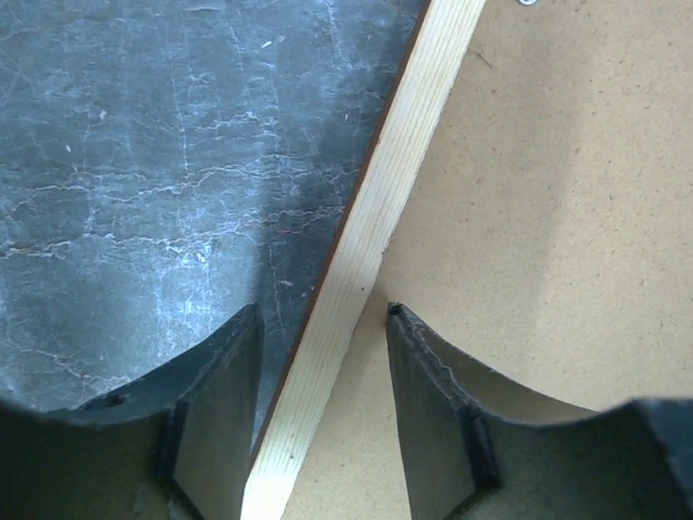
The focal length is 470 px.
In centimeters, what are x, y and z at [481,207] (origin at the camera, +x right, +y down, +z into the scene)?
(4.3, -1.7, 15.2)

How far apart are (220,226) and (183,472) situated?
99 mm

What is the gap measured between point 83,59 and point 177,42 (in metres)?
0.030

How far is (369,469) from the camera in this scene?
0.161 metres

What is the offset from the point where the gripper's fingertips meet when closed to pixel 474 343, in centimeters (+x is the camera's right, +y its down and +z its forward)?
(5.0, 1.1, 0.9)

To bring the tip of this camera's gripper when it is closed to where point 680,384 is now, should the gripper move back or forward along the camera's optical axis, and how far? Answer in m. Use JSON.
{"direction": "forward", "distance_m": 0.020}

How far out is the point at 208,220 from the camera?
0.155m

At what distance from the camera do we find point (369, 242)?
0.458 feet

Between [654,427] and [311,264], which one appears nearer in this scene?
[654,427]

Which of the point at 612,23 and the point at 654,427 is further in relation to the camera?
the point at 612,23

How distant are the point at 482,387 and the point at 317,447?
91mm

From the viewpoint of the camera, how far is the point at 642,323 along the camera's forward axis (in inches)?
6.45

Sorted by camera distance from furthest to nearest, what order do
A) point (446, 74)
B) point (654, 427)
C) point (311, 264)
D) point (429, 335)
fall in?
point (311, 264) > point (446, 74) > point (429, 335) > point (654, 427)

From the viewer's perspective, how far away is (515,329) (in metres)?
0.159

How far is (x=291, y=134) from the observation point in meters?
0.154

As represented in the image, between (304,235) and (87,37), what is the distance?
93 mm

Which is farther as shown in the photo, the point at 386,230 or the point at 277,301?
the point at 277,301

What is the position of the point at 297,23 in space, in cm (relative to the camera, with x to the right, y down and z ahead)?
(-1.6, -7.6, 14.9)

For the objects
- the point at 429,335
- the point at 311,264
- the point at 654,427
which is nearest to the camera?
the point at 654,427

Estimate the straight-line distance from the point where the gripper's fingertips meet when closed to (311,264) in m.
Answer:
0.019

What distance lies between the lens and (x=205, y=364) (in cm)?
9.2

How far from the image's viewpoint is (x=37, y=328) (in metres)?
0.154

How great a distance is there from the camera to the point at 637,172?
15.6cm

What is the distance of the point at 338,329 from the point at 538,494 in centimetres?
9.3

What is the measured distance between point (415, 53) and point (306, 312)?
0.281 ft

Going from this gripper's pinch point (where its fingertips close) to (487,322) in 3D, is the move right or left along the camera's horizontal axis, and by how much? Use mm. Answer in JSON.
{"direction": "right", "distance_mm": 54}

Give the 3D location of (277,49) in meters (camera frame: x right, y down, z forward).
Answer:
(-0.022, -0.068, 0.150)
